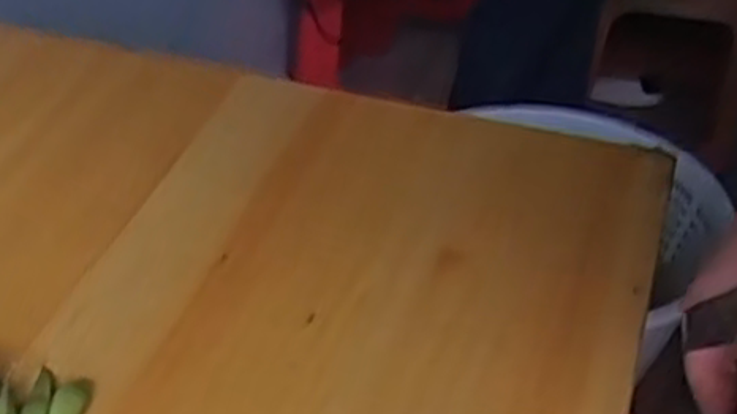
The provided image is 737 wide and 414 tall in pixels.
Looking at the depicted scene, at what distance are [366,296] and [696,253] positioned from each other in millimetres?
1225

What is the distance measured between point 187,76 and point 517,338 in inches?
9.01

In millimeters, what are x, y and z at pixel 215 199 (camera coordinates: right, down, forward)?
(-72, -3, 469)

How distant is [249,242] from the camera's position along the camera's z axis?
0.439m

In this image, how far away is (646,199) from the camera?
1.575 feet

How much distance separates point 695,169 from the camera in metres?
1.456

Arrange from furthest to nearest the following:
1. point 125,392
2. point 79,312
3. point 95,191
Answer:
point 95,191
point 79,312
point 125,392

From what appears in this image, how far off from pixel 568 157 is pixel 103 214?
228 mm

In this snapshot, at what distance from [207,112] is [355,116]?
2.93 inches

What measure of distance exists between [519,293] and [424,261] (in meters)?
0.042

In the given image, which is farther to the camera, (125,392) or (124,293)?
(124,293)

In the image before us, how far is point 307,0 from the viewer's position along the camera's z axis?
1720mm

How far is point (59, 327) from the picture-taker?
0.392m

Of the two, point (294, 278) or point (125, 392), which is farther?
point (294, 278)

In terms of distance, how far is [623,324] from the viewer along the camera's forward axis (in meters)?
0.406

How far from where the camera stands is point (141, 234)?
45.1 centimetres

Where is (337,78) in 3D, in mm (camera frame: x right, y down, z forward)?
(-63, -251, 1988)

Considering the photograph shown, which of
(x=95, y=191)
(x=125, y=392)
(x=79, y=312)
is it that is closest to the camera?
(x=125, y=392)

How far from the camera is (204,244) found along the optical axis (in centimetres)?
44.1

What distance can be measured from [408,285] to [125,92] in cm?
18.5

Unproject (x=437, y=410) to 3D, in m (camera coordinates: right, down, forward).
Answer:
(0.025, 0.074, 0.364)

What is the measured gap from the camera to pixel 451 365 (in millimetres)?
383

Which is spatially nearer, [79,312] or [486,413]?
[486,413]
